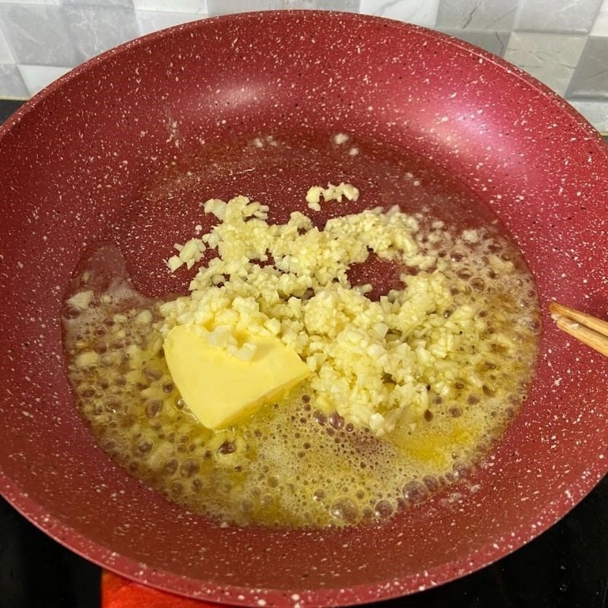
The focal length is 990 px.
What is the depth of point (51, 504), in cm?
39.2
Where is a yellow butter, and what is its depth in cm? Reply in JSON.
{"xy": [229, 375], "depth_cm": 43.4}
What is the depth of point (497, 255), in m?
0.49
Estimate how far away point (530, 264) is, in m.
0.49
